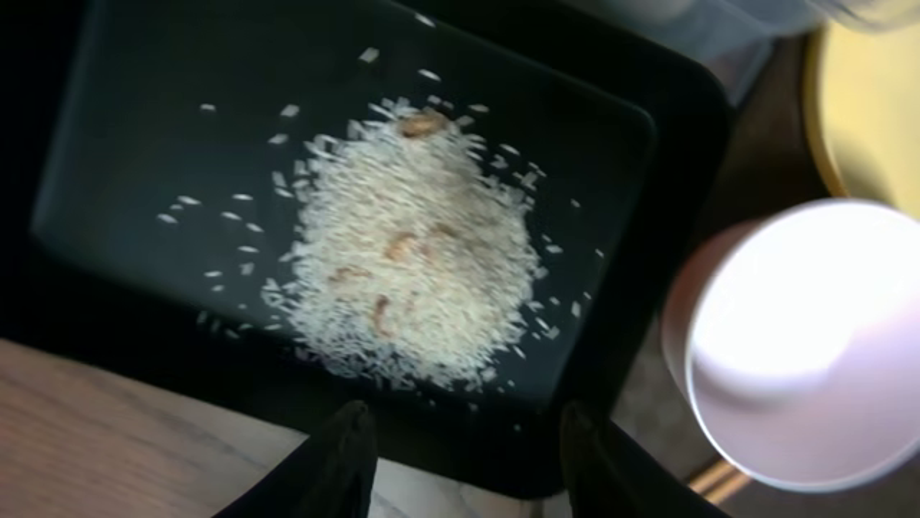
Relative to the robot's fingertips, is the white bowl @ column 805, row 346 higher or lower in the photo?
Higher

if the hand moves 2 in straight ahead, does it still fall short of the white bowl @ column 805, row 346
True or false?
True

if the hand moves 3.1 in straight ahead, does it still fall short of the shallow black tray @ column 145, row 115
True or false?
True

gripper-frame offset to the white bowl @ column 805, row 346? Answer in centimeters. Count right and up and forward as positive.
(17.2, -6.8, 11.9)

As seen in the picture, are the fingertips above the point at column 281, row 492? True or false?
True

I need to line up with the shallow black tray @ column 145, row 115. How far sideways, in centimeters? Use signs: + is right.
-13.6

